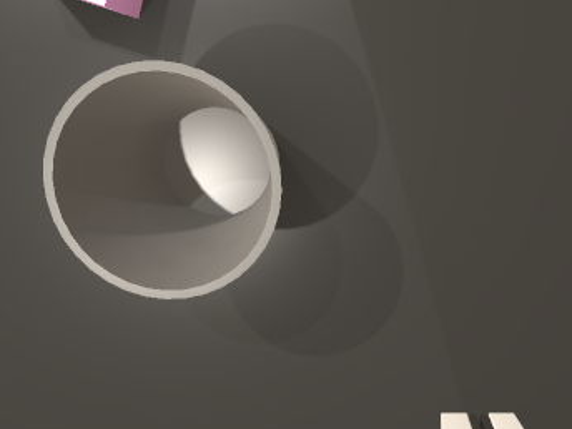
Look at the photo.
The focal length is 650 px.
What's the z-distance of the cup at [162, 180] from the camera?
Approximately 29.0 centimeters
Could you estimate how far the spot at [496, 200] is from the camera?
Approximately 28.3 centimeters
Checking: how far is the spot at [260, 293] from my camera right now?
Approximately 30.4 centimeters
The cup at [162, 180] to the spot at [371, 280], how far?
Approximately 10.3 centimeters
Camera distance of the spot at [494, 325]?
Approximately 29.3 centimeters
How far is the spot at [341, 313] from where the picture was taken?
Approximately 30.1 centimeters
